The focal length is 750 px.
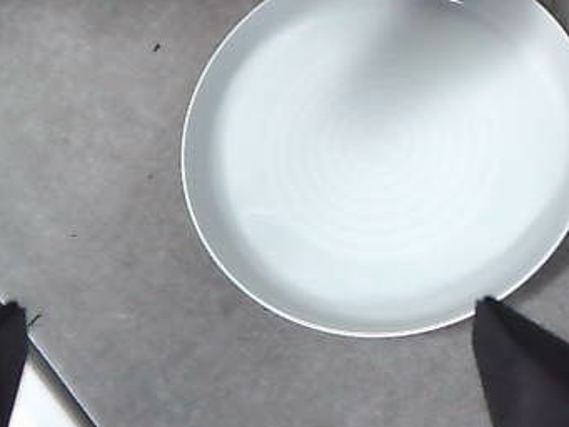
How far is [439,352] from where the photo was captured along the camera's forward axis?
1.060 ft

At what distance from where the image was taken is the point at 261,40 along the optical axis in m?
0.38

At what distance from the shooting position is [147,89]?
40.3 cm

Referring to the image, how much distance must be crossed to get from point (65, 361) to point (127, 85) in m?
0.15

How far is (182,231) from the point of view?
1.222 feet

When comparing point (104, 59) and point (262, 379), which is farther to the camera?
point (104, 59)

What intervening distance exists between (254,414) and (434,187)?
127 millimetres

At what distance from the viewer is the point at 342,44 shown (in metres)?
0.37

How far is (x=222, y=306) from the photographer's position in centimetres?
35.6

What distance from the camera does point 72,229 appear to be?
391 mm

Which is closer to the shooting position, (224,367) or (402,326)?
(402,326)

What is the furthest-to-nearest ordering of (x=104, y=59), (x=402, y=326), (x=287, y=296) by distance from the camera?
(x=104, y=59), (x=287, y=296), (x=402, y=326)

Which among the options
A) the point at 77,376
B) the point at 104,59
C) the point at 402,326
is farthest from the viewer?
the point at 104,59

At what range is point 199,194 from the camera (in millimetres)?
357

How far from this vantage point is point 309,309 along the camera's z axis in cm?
33.5

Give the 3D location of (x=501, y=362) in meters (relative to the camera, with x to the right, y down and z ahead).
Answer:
(0.031, 0.021, 0.113)

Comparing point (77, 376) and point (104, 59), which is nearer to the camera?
point (77, 376)

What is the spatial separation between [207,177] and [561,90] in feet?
0.54

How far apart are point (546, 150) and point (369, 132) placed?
0.08m

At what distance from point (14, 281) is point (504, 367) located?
1.080ft

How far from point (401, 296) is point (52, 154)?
206 mm

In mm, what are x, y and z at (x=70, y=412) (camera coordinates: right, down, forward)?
(-101, 94, 364)

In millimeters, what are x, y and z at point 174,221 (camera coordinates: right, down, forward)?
(-55, 4, 376)
